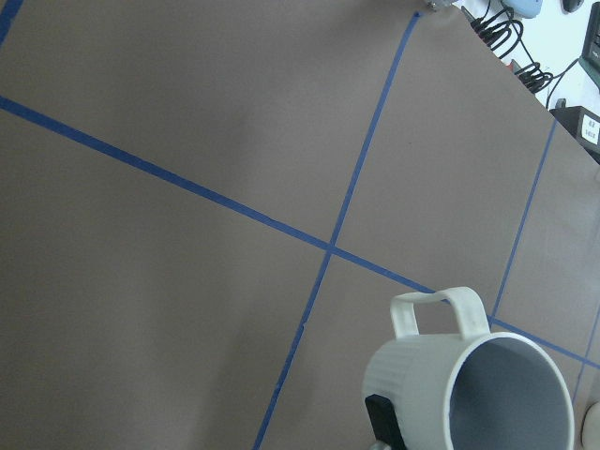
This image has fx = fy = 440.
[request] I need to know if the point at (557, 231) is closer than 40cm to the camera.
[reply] Nope.
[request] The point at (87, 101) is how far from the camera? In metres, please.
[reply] Approximately 0.401m.
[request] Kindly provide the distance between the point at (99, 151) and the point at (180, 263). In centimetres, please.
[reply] I'd say 13.6cm.
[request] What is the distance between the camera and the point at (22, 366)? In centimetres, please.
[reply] 39.2cm or so.
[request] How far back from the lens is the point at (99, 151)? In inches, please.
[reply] Looks like 16.2in.
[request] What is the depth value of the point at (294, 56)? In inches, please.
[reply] Approximately 20.1in.
